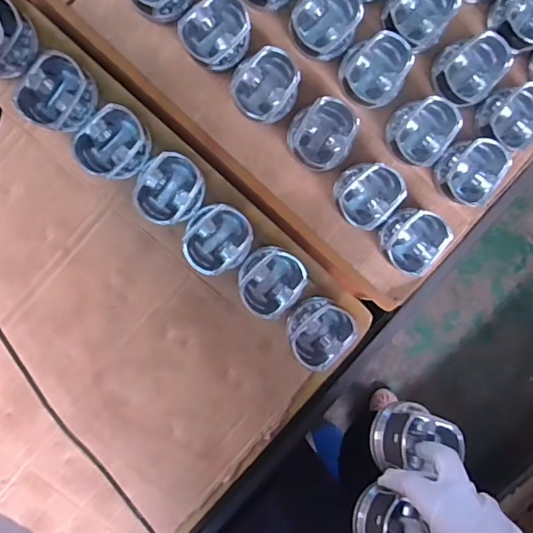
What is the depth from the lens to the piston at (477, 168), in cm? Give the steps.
Edges: (497, 141), (450, 199)
True size parallel to the image plane ~ 8.9 cm
Size in pixels = sqrt((497 - 450)**2 + (199 - 141)**2) = 75 px
Focal length ~ 480 px
Distance from the camera = focal length * true size / size in pixels = 480 * 8.9 / 75 = 57.0 cm
